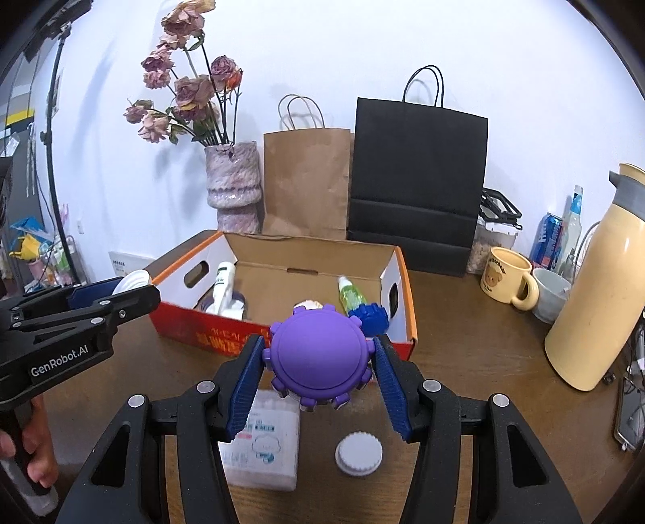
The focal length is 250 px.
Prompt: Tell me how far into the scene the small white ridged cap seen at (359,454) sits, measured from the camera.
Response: approx. 16.1 centimeters

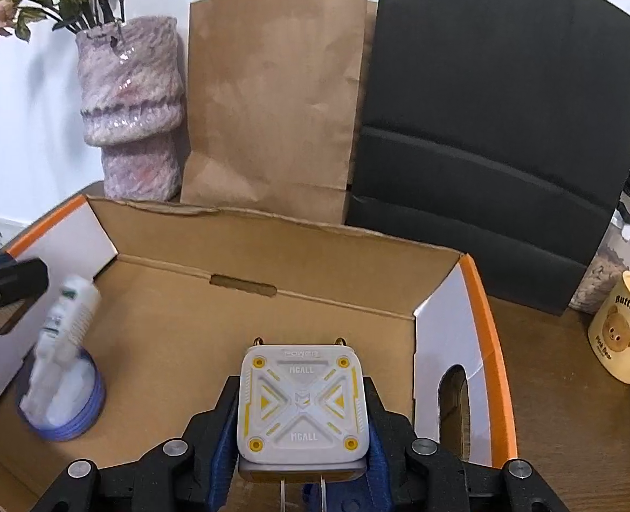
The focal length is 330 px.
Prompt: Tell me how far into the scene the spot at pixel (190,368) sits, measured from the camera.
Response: approx. 19.5 centimeters

